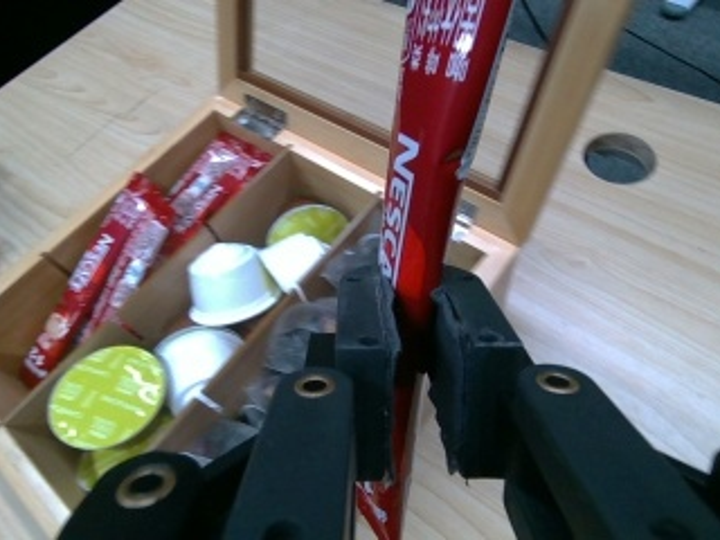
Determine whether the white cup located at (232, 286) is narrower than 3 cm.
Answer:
Nope
